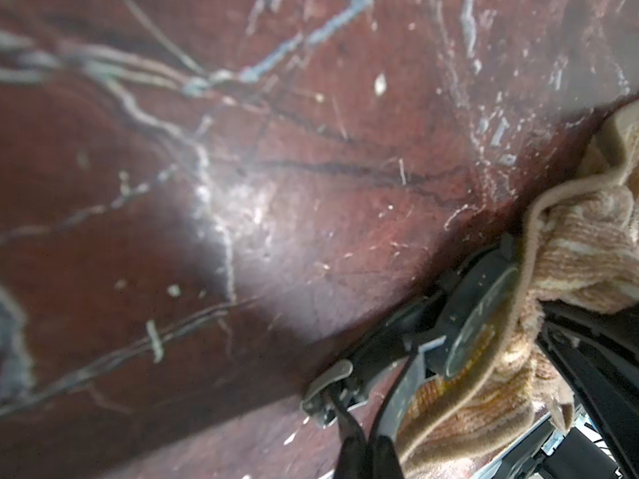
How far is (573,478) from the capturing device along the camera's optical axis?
0.357 m

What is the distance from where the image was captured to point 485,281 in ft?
0.362

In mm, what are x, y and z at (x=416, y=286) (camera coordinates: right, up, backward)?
(29, -13, -111)

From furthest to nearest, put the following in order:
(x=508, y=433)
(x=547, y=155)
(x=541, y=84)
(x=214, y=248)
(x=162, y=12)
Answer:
(x=508, y=433)
(x=547, y=155)
(x=541, y=84)
(x=214, y=248)
(x=162, y=12)

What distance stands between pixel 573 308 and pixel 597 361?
24mm

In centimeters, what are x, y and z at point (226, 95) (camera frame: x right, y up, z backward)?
(-1.3, 1.9, -5.7)

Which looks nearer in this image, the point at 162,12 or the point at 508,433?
the point at 162,12

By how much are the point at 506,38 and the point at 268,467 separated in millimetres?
122

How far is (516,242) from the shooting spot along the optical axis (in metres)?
0.119

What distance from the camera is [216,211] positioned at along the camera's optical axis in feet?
0.215

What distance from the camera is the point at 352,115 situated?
0.070 metres

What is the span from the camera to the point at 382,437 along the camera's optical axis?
9.0 cm

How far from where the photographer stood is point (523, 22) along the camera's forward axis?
0.264ft

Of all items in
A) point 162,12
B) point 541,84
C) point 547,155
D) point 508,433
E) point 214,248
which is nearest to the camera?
point 162,12

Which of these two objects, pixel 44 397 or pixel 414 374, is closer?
pixel 44 397

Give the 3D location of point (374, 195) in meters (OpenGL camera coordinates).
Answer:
(0.012, 0.009, -0.083)

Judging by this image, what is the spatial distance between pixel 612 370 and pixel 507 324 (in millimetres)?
48

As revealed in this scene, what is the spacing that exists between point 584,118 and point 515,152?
0.118ft

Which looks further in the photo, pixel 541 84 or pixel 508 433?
pixel 508 433

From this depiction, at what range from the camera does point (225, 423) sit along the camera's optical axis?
0.310 feet

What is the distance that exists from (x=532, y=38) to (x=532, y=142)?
3.1 centimetres

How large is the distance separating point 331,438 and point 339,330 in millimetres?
48

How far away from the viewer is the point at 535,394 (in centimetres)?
15.4
